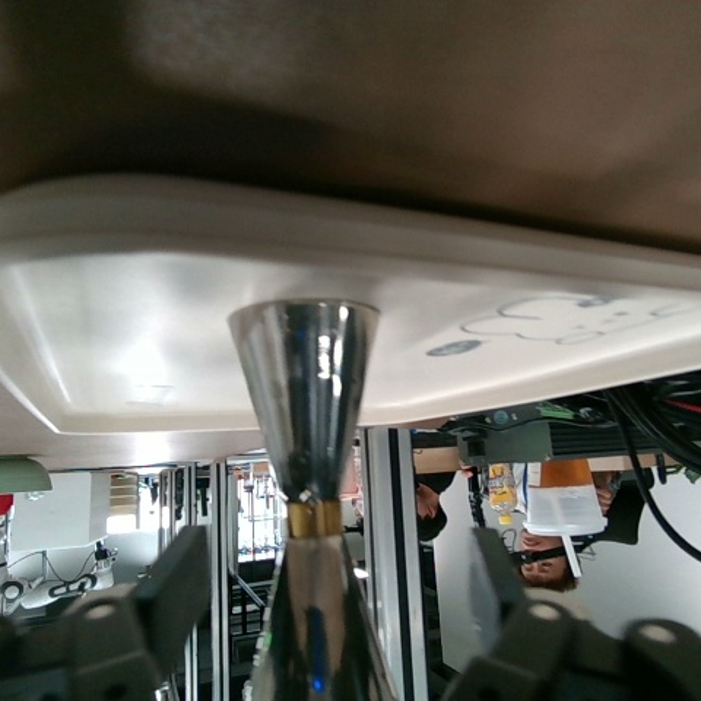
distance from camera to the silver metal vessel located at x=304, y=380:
13.8 cm
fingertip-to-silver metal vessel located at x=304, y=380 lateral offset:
0.7 cm left
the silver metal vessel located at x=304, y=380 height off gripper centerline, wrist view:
5.9 cm up
